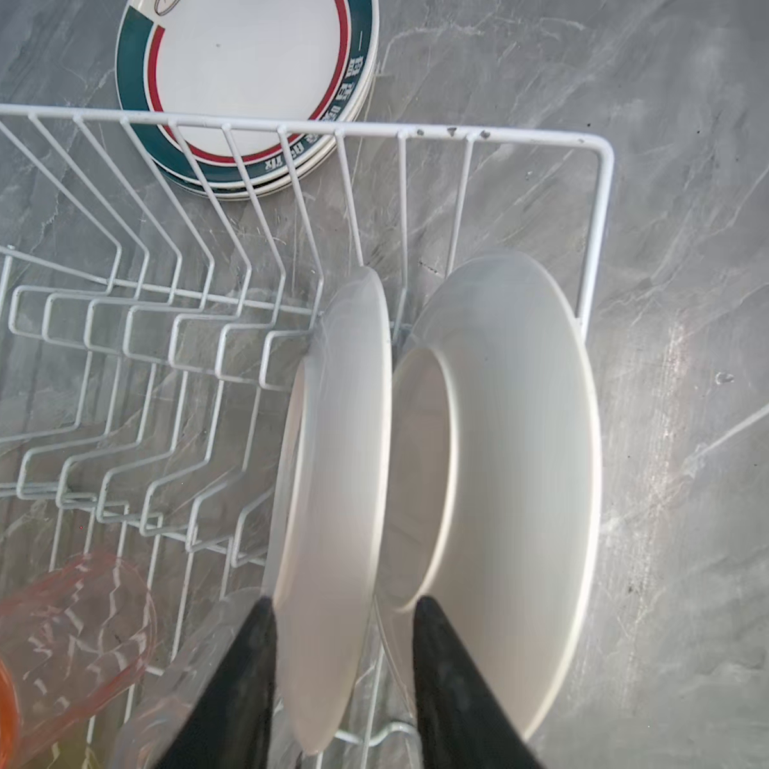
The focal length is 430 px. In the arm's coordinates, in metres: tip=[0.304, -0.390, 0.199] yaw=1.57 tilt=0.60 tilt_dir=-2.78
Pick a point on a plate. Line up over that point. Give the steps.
Plate: at (491, 530)
Going straight down, the gripper lands at: (353, 604)
Offset right in the image ≈ 0.035 m
Offset up in the image ≈ 0.013 m
Image right, in the arm's axes = (cos(yaw), sin(yaw)) = (cos(1.57), sin(1.57)) = (0.001, 1.000)
Image up, in the arm's axes = (-sin(yaw), cos(yaw)) = (-1.000, 0.001)
Move = offset right * image right + offset up * image up = 0.035 * (0.001, 1.000) + 0.013 * (-1.000, 0.001) = (-0.013, 0.035) m
New position = tip + move = (0.304, -0.390) + (-0.013, 0.035) = (0.291, -0.355) m
Distance to move = sqrt((-0.013)^2 + 0.035^2) = 0.037 m
Lined up before moving (within 0.02 m)? 0.037 >= 0.02, so no
